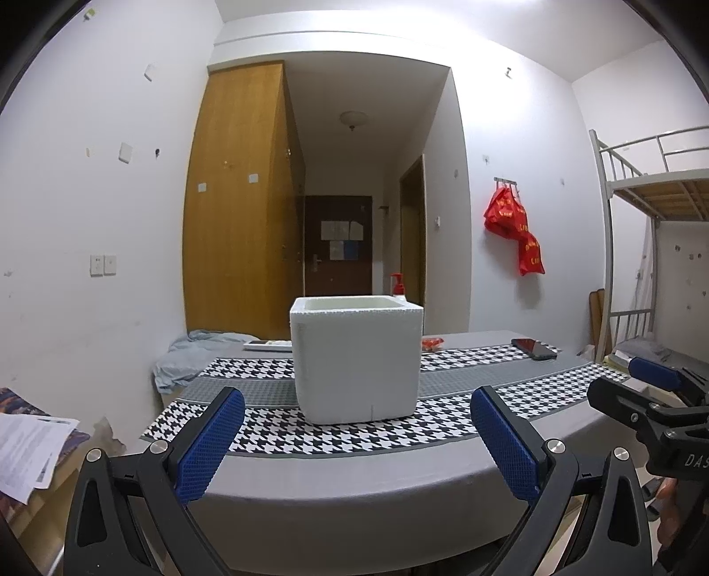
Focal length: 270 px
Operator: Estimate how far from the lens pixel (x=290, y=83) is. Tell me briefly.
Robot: Somewhere near 1.70 meters.
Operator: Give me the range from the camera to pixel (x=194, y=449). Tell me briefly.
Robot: Around 0.07 meters.
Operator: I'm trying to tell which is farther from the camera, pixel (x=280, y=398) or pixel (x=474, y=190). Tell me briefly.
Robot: Pixel (x=474, y=190) is the farther one.
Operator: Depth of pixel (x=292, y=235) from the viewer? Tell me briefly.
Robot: Pixel (x=292, y=235) sits about 2.81 meters away.
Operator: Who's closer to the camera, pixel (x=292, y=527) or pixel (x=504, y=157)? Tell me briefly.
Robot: The closer one is pixel (x=292, y=527).
